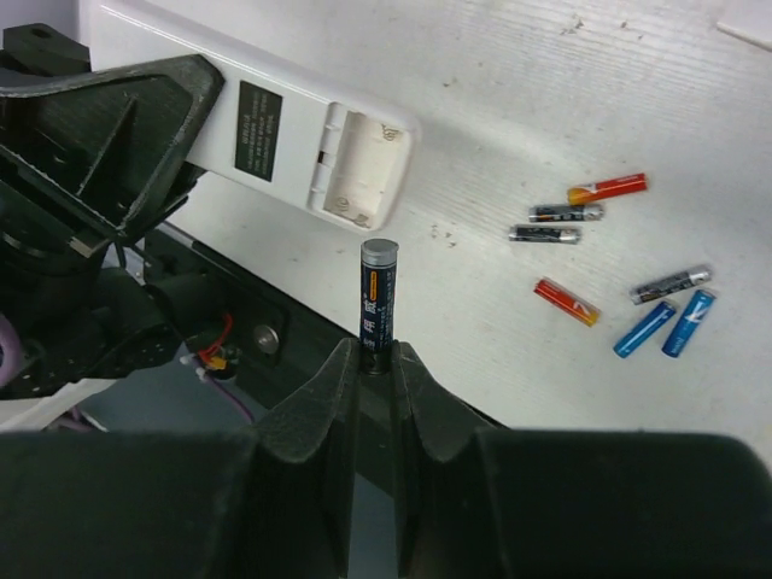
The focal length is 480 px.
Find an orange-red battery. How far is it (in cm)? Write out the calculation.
Pixel: (559, 296)
Opposite edges: (538, 283), (596, 319)
Apparent size = √((596 - 538)² + (319 - 283)²) = 68 px
Real size ≈ 4.2 cm
Depth = focal length × real size / apparent size = 480 × 4.2 / 68 = 29.6 cm
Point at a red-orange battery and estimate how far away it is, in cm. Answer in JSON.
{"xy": [583, 193], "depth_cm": 28.2}
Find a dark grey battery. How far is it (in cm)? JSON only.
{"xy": [379, 252], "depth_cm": 12.3}
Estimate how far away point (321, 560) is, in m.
0.07
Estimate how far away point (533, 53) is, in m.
0.28
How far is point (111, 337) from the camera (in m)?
0.36
